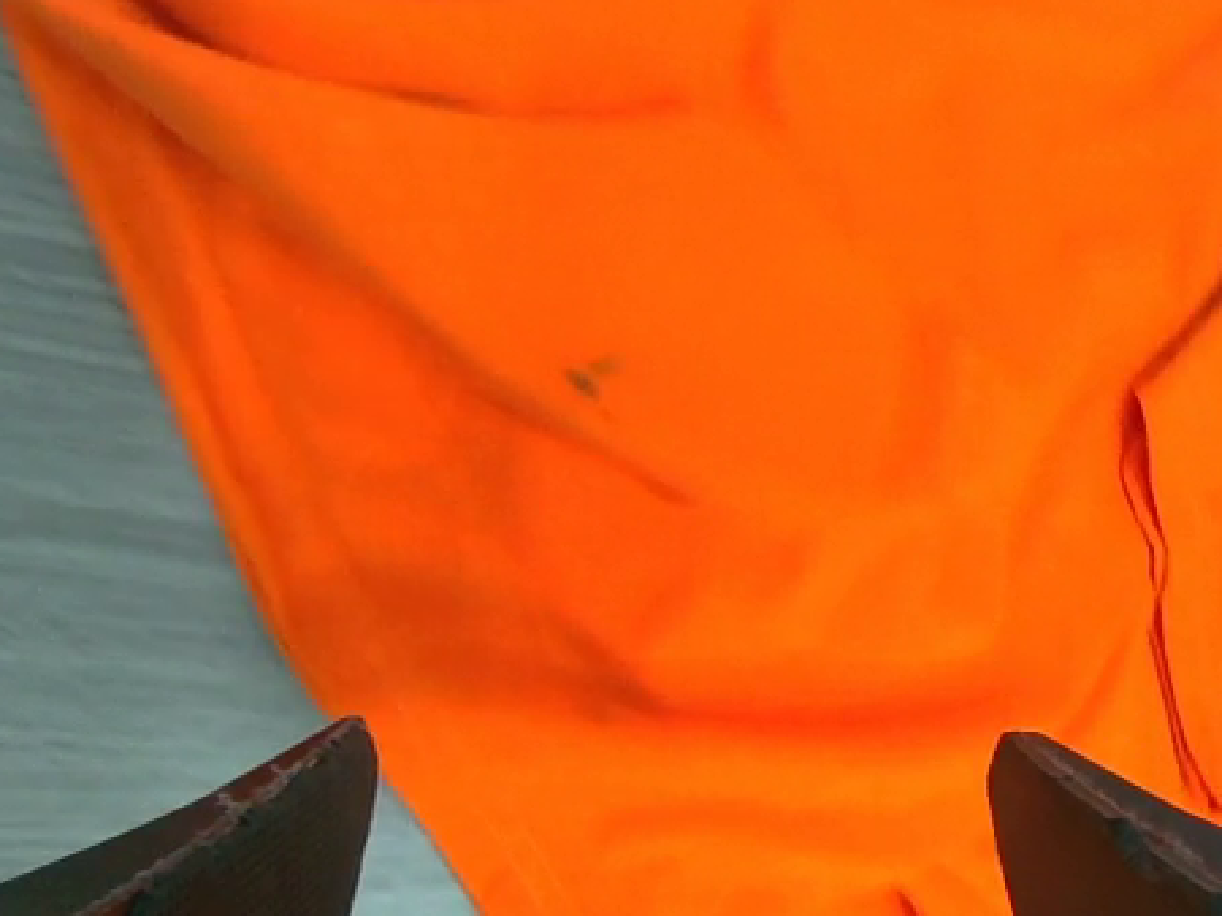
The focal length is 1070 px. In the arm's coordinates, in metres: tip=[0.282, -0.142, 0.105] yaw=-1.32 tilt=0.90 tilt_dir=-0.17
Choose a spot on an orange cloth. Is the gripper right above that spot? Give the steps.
Orange cloth: pixel (741, 388)
Where the gripper would land: (512, 676)
Offset right in the picture ≈ 0.040 m
Offset up in the picture ≈ 0.058 m
Picture right, in the arm's axes = (cos(yaw), sin(yaw)) = (cos(-1.32), sin(-1.32)) = (0.248, -0.969)
Picture up, in the arm's axes = (-sin(yaw), cos(yaw)) = (0.969, 0.248)
Move = offset right · picture right + offset up · picture up = 0.040 · (0.248, -0.969) + 0.058 · (0.969, 0.248) = (0.066, -0.024) m
New position = tip + move = (0.282, -0.142) + (0.066, -0.024) = (0.348, -0.166) m
Length of the move = √(0.066² + (-0.024)²) = 0.070 m
Lined up (within 0.02 m)? 0.070 ≥ 0.02, so no
